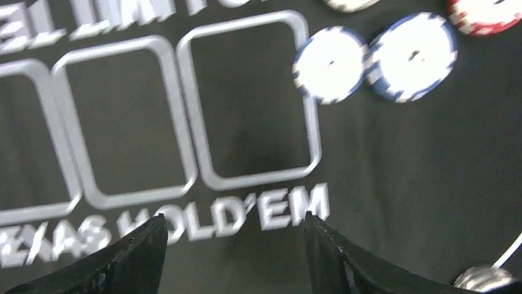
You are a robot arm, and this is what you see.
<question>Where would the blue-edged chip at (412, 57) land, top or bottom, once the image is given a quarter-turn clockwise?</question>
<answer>Bottom.</answer>
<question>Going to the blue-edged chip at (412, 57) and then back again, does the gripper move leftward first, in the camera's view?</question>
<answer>No.</answer>
